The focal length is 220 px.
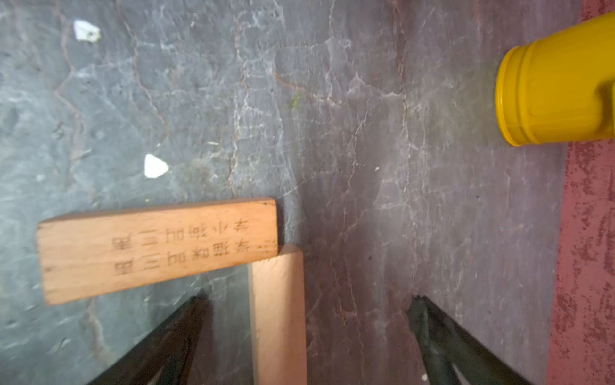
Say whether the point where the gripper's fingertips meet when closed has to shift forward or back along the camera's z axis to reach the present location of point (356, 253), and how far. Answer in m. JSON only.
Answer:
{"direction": "forward", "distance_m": 0.044}

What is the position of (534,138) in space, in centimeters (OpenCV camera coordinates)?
(21.4, -4.3, 20.0)

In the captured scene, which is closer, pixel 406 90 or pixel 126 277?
pixel 126 277

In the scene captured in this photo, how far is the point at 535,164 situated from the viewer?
0.833 ft

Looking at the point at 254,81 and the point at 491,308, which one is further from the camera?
the point at 491,308

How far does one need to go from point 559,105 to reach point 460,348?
21.3 cm

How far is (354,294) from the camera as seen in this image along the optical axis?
0.140 meters

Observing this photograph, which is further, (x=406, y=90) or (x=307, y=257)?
(x=406, y=90)

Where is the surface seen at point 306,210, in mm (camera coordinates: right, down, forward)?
(1, 11, 121)

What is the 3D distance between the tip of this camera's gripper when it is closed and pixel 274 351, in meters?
0.026

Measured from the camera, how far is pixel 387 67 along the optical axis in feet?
0.466

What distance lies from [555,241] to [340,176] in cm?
37.2

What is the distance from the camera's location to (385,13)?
139 mm

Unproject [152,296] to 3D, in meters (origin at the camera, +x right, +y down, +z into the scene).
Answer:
(-0.064, 0.042, 0.091)

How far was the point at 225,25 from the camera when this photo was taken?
0.319 feet

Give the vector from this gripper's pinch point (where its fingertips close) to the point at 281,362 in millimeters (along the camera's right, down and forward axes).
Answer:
(-12, 27, 9)

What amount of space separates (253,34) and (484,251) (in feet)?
0.851

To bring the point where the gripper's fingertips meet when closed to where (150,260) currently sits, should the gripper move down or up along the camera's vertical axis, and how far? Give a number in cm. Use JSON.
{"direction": "up", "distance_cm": 2.7}

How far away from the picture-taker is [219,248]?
88 mm

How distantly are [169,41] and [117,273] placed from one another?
8.5 cm

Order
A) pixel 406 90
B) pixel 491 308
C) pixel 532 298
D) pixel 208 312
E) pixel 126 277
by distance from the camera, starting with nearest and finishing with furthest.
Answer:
pixel 126 277 → pixel 208 312 → pixel 406 90 → pixel 491 308 → pixel 532 298

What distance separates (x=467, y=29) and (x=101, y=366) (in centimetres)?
30.0

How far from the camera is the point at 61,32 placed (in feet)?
0.244

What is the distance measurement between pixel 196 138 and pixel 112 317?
0.074 meters

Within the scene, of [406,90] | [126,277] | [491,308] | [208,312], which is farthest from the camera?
[491,308]

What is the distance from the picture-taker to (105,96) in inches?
3.17

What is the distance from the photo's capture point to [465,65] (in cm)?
18.1
